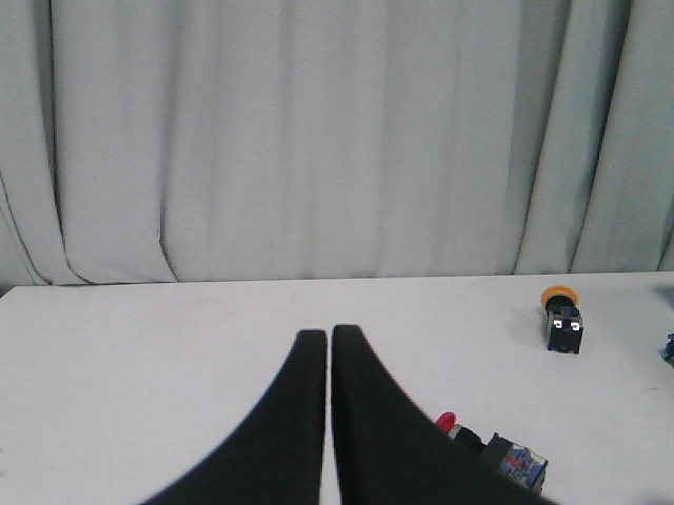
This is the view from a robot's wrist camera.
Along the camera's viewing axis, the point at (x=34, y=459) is 0.394 m out.
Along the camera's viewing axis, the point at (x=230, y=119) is 0.594 m out.
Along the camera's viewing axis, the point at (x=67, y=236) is 0.626 m out.
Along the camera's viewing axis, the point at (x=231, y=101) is 0.586 m out.
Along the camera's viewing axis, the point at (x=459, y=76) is 0.594 m out.
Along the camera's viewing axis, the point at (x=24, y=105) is 0.557 m out.
